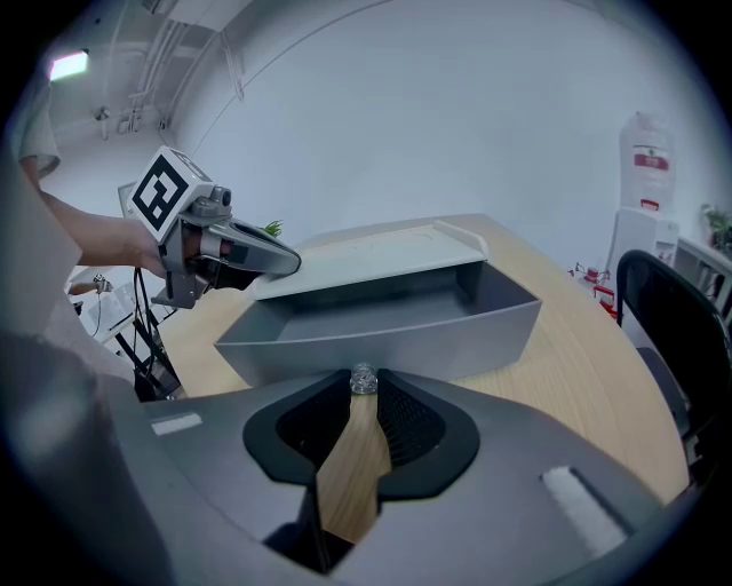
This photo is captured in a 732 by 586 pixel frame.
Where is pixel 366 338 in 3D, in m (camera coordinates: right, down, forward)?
(0.000, 0.032, 0.108)

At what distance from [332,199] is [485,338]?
104.6 cm

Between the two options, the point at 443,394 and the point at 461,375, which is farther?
the point at 461,375

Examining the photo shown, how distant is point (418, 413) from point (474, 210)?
3.034 feet

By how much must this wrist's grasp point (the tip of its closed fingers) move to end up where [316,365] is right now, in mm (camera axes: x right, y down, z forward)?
(-30, 4, 11)

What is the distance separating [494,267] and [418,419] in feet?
0.434

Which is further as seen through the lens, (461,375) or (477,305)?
(477,305)

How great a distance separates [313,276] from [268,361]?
9.4cm

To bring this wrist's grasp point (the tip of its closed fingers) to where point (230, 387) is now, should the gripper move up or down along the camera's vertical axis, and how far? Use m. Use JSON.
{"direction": "down", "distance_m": 0.060}

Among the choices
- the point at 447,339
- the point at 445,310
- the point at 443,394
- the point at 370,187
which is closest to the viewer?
the point at 443,394

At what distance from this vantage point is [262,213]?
1.182 metres

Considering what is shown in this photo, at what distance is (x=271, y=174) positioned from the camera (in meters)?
0.990

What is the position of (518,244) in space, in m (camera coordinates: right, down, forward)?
(0.347, -0.100, 0.314)

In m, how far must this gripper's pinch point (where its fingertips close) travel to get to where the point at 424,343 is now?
0.048

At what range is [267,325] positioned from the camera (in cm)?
17.3

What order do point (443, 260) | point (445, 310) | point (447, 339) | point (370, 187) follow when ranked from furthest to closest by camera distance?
point (370, 187) → point (445, 310) → point (443, 260) → point (447, 339)

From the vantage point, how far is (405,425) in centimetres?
7.4

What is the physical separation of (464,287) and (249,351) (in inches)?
8.82

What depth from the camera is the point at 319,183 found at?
919mm

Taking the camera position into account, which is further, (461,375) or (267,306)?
(267,306)

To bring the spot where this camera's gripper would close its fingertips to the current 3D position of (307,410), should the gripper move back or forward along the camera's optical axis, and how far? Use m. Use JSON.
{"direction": "back", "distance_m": 0.041}

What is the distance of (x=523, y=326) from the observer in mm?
101

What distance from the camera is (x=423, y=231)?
0.238m

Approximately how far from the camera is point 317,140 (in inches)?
31.05

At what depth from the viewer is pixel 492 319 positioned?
0.328 ft

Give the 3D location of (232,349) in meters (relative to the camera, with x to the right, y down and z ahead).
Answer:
(-0.113, 0.052, 0.120)

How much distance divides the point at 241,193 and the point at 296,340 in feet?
5.499
